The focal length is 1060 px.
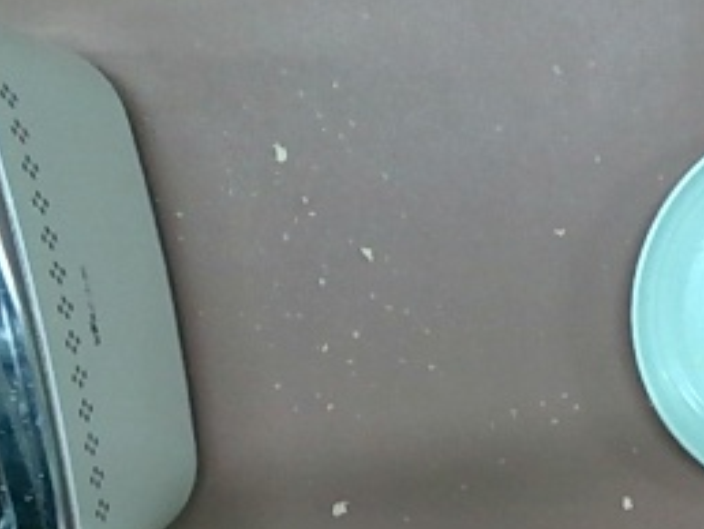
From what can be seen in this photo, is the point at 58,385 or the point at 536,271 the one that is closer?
the point at 58,385

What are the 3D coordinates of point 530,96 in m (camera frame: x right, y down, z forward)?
(0.090, -0.083, 0.534)

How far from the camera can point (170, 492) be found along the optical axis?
0.508 meters

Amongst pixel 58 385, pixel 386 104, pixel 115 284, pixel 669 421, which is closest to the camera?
pixel 58 385

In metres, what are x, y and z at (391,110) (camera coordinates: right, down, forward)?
(0.021, -0.076, 0.543)

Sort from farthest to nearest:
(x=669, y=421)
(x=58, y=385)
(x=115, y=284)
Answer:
(x=669, y=421) > (x=115, y=284) > (x=58, y=385)

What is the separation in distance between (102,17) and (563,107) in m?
0.232

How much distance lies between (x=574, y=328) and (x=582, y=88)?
121 mm

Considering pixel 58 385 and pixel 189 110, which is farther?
pixel 189 110

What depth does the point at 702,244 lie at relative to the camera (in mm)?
519

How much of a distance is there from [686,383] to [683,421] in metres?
0.020

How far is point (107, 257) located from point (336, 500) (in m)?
0.179

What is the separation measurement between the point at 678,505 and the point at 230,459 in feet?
0.778

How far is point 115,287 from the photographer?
474 millimetres

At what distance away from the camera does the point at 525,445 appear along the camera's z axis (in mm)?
541

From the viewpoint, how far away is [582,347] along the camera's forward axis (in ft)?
1.757

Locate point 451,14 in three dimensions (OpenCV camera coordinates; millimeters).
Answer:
(51, -122, 537)

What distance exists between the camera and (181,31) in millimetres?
555

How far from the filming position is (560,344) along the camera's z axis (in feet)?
1.761

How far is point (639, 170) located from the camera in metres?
0.528

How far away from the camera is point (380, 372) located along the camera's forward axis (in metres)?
0.550

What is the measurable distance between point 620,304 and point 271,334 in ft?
0.591
